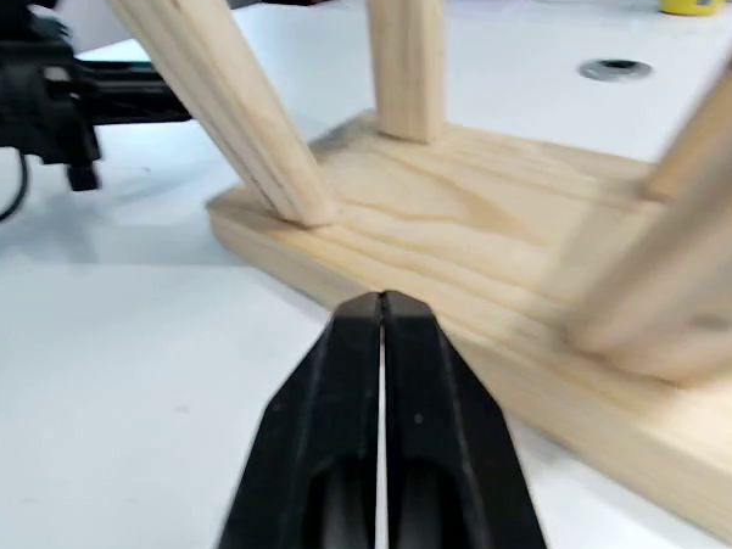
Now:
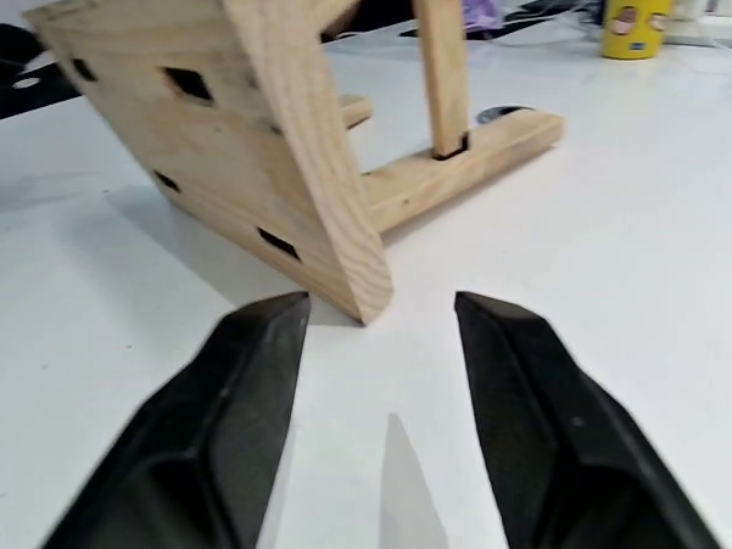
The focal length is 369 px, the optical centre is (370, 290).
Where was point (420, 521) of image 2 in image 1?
out of view
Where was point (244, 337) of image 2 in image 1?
on the gripper
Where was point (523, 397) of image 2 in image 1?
on the gripper
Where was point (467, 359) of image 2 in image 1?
on the gripper
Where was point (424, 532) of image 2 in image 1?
out of view
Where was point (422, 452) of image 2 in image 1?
out of view
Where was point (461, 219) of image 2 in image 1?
hidden
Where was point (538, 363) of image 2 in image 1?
on the gripper
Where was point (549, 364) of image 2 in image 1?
on the gripper
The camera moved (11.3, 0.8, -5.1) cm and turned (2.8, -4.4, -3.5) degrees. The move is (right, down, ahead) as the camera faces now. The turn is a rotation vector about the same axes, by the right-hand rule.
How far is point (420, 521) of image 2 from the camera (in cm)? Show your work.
Same point in image 1: out of view, so can't triangulate
Estimated depth ≈ 12.1 cm
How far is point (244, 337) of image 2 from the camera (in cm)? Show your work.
Same point in image 1: it moves with the camera, so can't triangulate
Estimated depth ≈ 7.0 cm
